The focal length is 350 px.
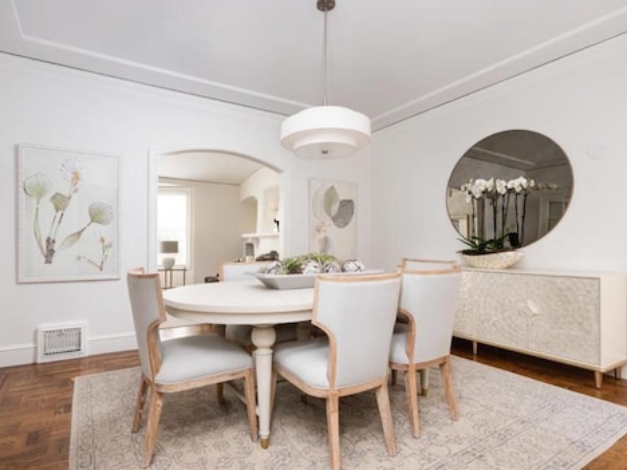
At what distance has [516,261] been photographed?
3.40m

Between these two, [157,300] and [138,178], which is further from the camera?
[138,178]

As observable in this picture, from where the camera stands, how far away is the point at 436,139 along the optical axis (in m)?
4.23

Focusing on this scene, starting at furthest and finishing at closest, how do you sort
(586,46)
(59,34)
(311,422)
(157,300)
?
(586,46), (59,34), (311,422), (157,300)

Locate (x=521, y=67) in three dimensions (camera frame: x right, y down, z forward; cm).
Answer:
(182, -148, 338)

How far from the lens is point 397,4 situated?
2.49 meters

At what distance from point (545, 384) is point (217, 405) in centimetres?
234

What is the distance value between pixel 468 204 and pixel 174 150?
10.1ft

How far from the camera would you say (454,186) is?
4.01m

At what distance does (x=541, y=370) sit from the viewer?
3008 millimetres

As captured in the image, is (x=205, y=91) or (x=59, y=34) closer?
(x=59, y=34)

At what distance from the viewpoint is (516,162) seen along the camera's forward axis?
3519 mm

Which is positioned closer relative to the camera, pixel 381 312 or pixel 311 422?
pixel 381 312

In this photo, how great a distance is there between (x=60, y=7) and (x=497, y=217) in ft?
13.0

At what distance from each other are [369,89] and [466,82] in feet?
3.00

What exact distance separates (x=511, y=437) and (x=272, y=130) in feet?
11.8

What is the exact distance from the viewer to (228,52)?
296 cm

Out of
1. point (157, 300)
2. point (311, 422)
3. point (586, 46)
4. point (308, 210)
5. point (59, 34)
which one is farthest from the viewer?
point (308, 210)

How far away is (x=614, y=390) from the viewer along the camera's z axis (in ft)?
8.63

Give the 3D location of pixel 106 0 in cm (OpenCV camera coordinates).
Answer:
(-138, -155, 228)

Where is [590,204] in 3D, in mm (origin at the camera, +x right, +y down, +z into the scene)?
(2212, -240, 3082)

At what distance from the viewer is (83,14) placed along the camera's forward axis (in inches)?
93.8

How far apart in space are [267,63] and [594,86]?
2.67 meters
